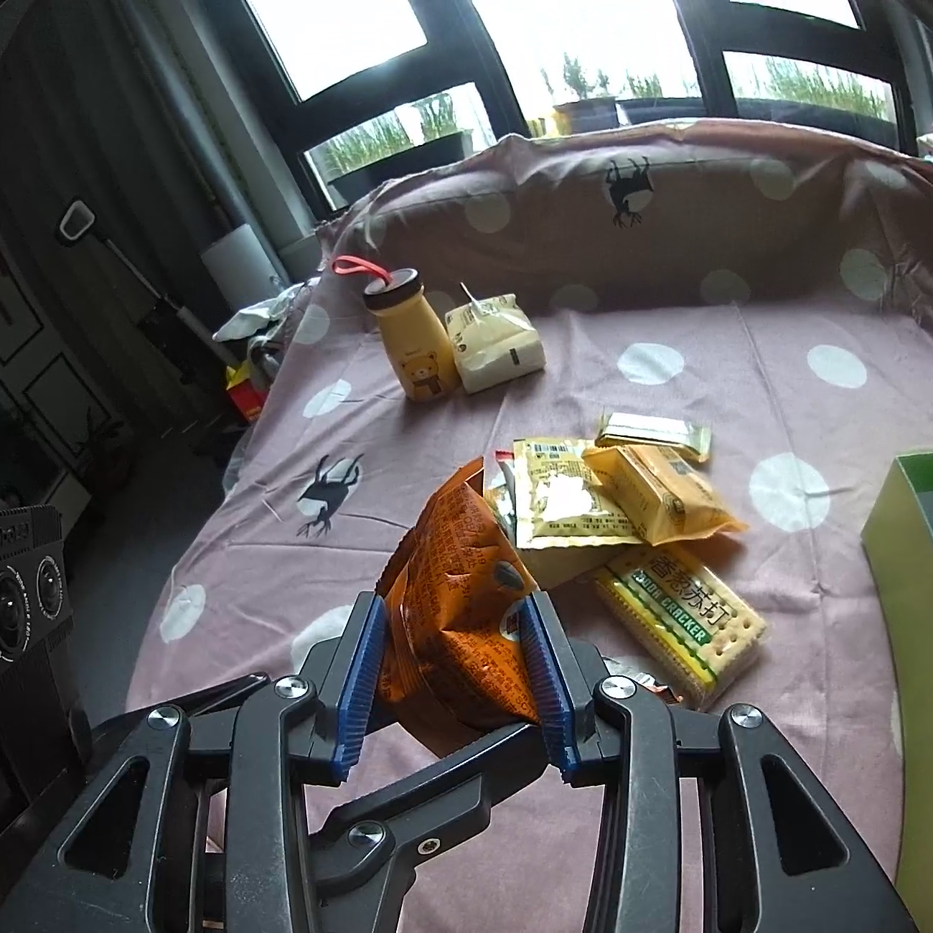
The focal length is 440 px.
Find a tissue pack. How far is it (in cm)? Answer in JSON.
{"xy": [499, 345], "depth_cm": 42.2}
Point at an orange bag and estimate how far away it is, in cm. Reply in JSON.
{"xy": [463, 618], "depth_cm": 10.5}
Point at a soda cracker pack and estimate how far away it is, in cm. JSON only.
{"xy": [685, 618], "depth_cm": 21.1}
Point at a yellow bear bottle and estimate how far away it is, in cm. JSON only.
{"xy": [416, 338], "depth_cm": 43.0}
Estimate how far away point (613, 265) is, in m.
0.49
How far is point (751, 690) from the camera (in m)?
0.18
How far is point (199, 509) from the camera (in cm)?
136.1
